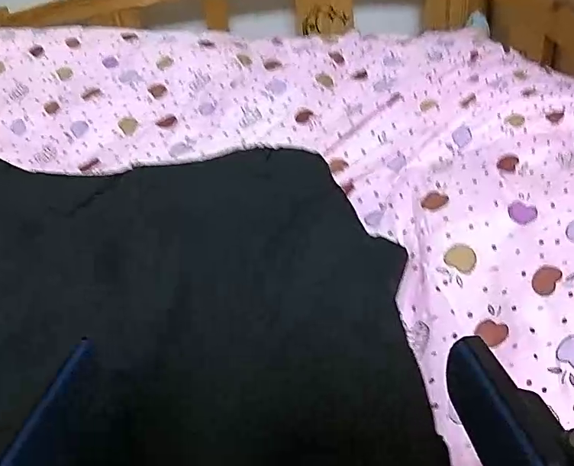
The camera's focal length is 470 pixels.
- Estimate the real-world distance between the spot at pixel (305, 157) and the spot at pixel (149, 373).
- 145 mm
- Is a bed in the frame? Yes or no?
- yes
